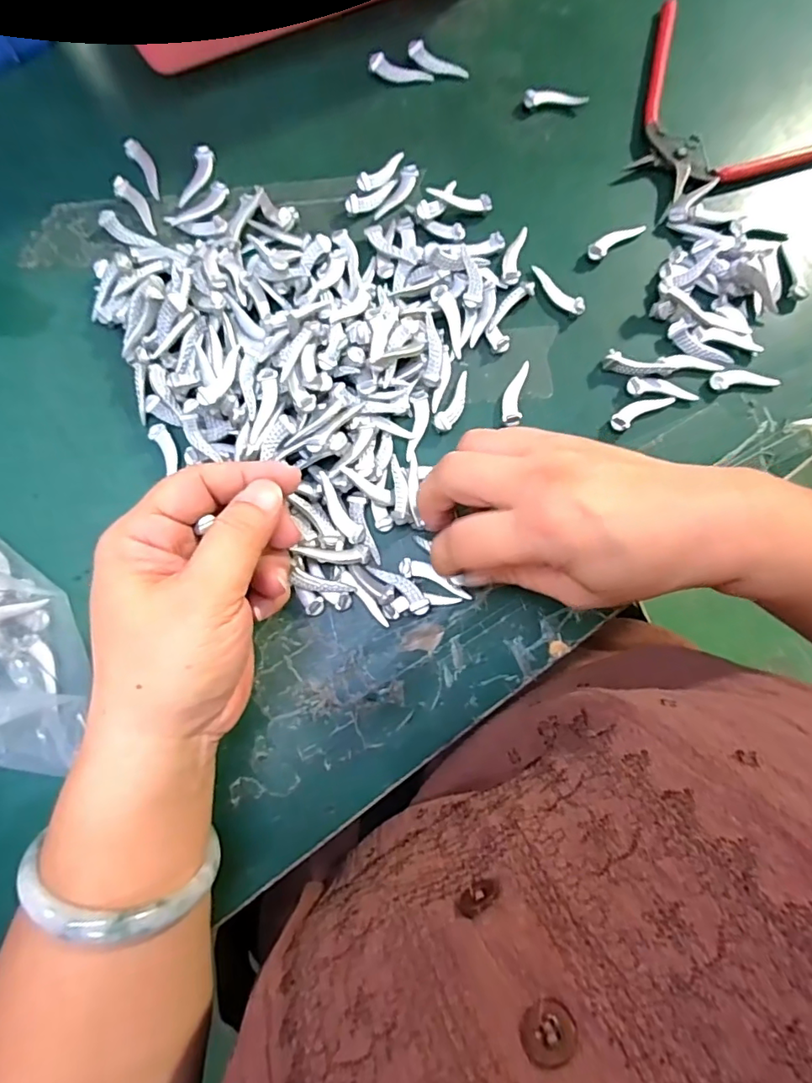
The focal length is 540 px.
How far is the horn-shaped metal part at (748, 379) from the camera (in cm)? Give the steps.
Edge pixels: (708, 385), (779, 380)
Physical size ~ 4.0 cm
Size in the image = sqrt((779 - 708)**2 + (385 - 380)**2) = 71 px
Distance from the camera = focal length * physical size / size in the image = 540 * 4.0 / 71 = 30.4 cm
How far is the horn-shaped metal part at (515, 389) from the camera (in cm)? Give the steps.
Edge pixels: (525, 361), (515, 426)
Physical size ~ 3.6 cm
Size in the image = sqrt((525 - 515)**2 + (426 - 361)**2) = 66 px
Distance from the camera = focal length * physical size / size in the image = 540 * 3.6 / 66 = 29.5 cm
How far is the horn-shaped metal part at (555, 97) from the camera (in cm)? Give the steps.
Edge pixels: (522, 99), (589, 99)
Physical size ~ 4.2 cm
Size in the image = 589 - 522 = 67 px
Distance from the camera = focal length * physical size / size in the image = 540 * 4.2 / 67 = 33.9 cm
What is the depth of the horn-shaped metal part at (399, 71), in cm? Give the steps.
Edge pixels: (370, 54), (432, 82)
Physical size ~ 4.2 cm
Size in the image = sqrt((432 - 370)**2 + (82 - 54)**2) = 68 px
Distance from the camera = focal length * physical size / size in the image = 540 * 4.2 / 68 = 33.4 cm
